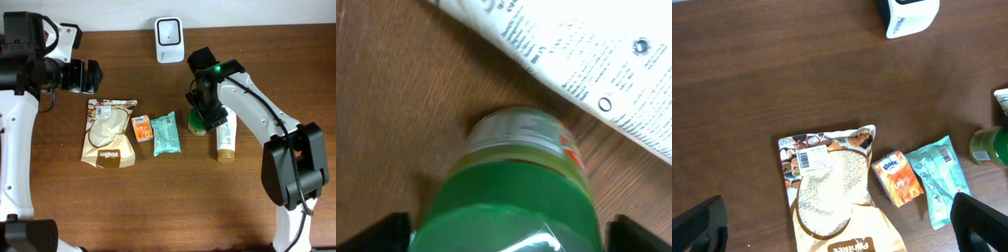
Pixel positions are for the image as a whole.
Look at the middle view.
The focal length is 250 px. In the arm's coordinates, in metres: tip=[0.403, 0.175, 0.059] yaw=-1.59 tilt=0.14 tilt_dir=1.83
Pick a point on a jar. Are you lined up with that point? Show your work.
Jar: at (514, 207)
Where the gripper would land: (519, 146)
Offset right in the picture ≈ 0.005 m (measured parallel to the ground, though from here the point appears left of the landing spot)
Offset up in the picture ≈ 0.027 m (measured parallel to the ground, though from here the point appears below the landing spot)
Picture right, in the arm's axes = (cos(yaw), sin(yaw)) = (cos(-1.59), sin(-1.59)) = (-0.019, -1.000)
Picture up, in the arm's axes = (-sin(yaw), cos(yaw)) = (1.000, -0.019)
Move = offset right × picture right + offset up × picture up = 0.005 × (-0.019, -1.000) + 0.027 × (1.000, -0.019) = (0.027, -0.006) m
Target = tip + move = (0.403, 0.175) + (0.027, -0.006) = (0.430, 0.169) m
Length of the move = √(0.027² + (-0.006)²) = 0.028 m
Lined up (within 0.02 m)? 0.028 ≥ 0.02, so no
